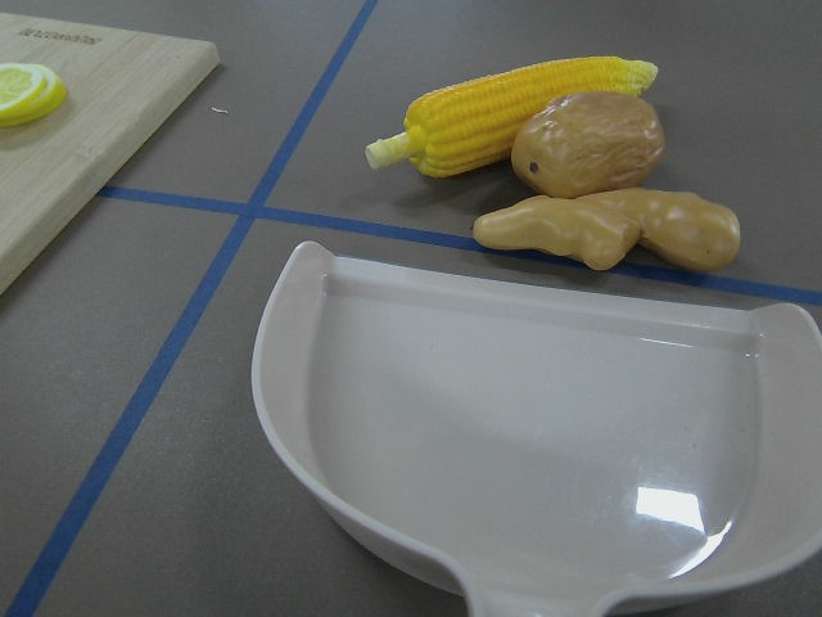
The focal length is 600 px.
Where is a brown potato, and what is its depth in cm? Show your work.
Position in the image: (592, 142)
Opposite edges: (512, 157), (662, 129)
Size in pixels = √((662 - 512)² + (157 - 129)²) = 153 px
Actual size ≈ 8.3 cm
Depth = focal length · actual size / size in pixels = 600 · 8.3 / 153 = 32.5 cm
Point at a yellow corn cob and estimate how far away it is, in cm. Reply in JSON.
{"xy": [464, 125], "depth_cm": 33.1}
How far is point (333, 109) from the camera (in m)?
0.412
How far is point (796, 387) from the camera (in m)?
0.245
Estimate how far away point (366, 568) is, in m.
0.223
